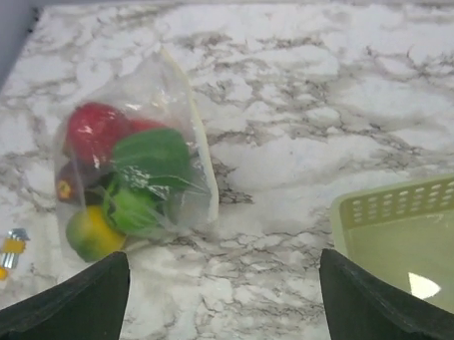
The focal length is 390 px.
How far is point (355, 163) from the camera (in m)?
0.477
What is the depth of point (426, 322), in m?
0.078
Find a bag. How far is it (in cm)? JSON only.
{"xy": [135, 182], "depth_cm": 42.4}
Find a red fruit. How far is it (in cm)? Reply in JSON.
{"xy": [98, 125], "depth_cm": 44.8}
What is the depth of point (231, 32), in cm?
61.2
